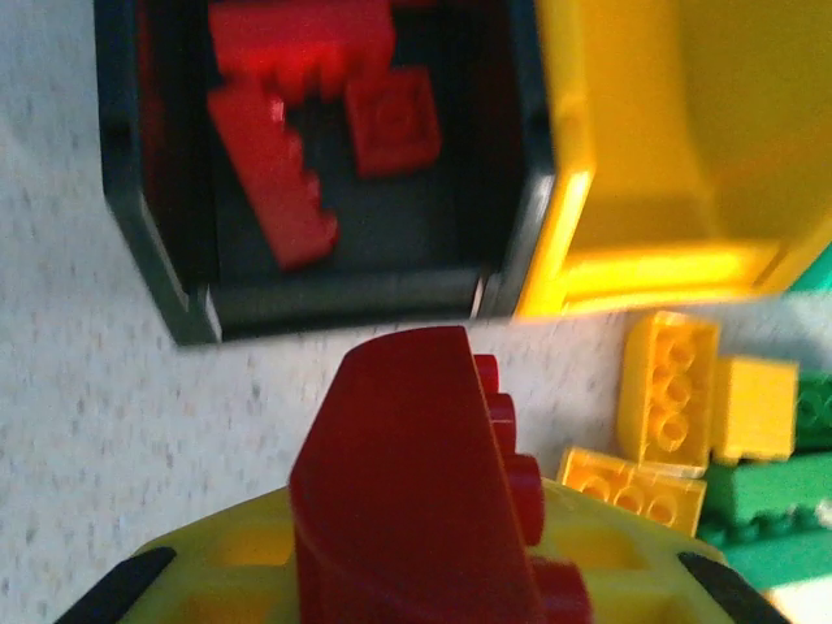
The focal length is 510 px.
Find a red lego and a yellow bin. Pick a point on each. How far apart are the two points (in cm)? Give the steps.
Red lego: pixel (264, 150), depth ≈ 17.4 cm
Yellow bin: pixel (692, 104), depth ≈ 23.8 cm
Difference across the image ≈ 18.8 cm
Depth difference = 23.8 - 17.4 = 6.4 cm
Distance = sqrt(difference across the image^2 + depth difference^2) = sqrt(18.8^2 + 6.4^2) = 19.9 cm
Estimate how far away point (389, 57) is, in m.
0.191
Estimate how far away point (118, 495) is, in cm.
19.2
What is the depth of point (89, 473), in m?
0.190
